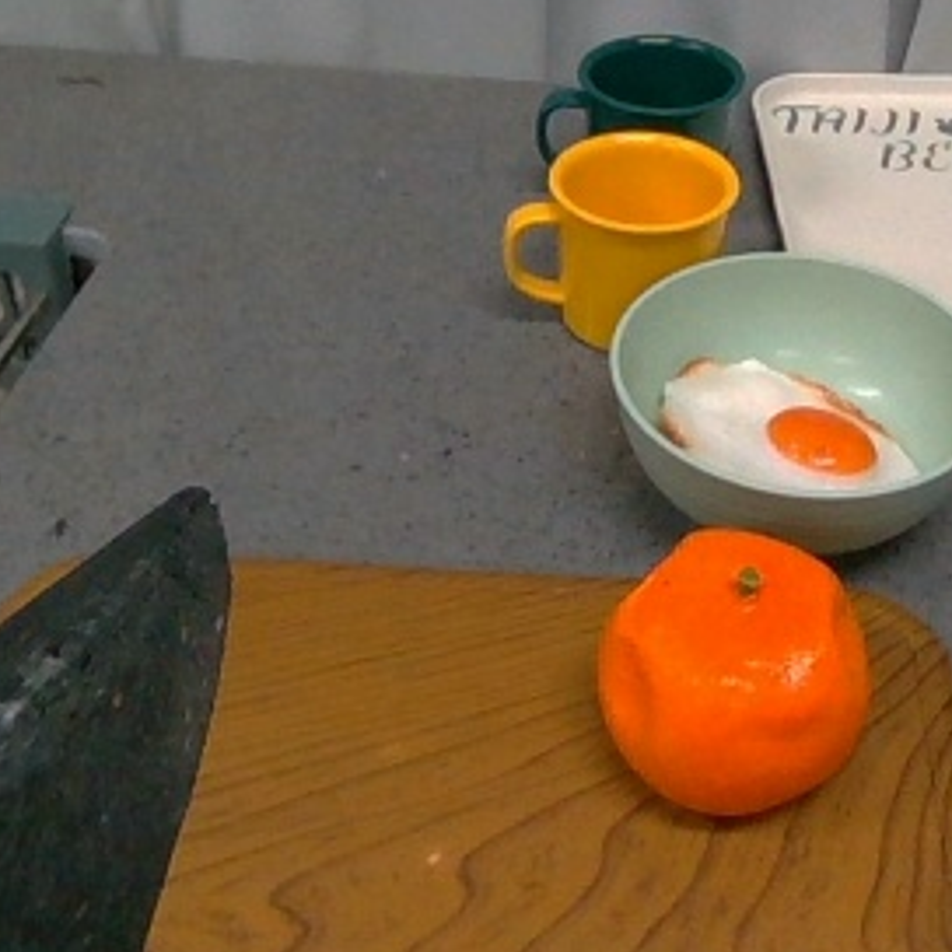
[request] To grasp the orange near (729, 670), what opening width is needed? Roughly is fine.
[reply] 3in
